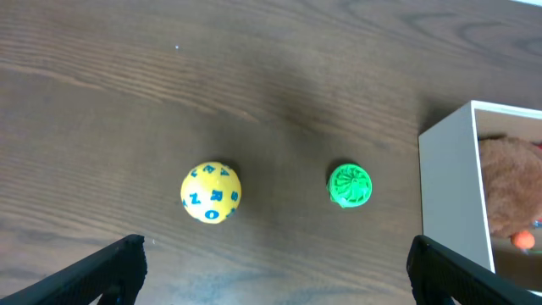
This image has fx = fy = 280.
camera frame (x right, y down, z forward): where is the brown plush toy relative to the fingertip point, in meters?
0.262, -0.029, 0.204
Determine the vector, in meters, from the camera's origin to the green disc, with components along x right, y down, z forward.
0.090, 0.036, 0.327
